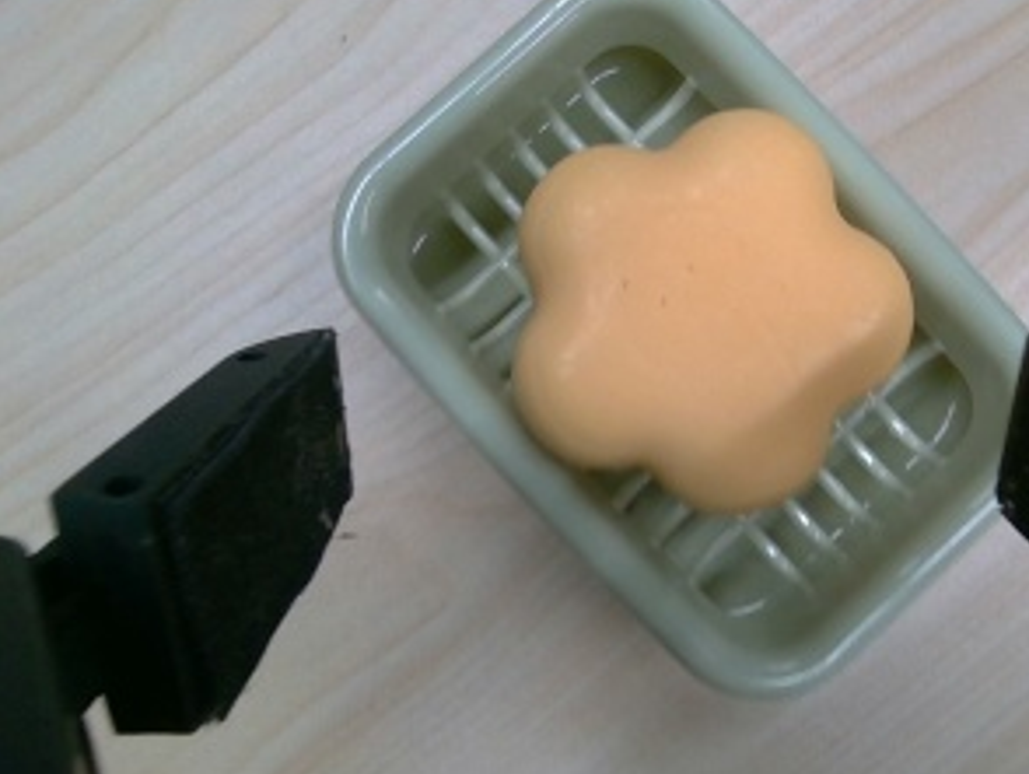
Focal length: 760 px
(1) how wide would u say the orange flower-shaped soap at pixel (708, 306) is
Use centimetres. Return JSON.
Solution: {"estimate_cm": 6.1}
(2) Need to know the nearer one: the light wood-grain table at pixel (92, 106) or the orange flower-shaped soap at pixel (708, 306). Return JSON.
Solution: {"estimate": "orange flower-shaped soap"}
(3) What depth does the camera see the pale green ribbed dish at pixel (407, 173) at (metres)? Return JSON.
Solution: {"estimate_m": 0.133}
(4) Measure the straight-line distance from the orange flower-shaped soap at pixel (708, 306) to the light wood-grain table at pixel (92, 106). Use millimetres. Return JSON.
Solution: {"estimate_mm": 146}
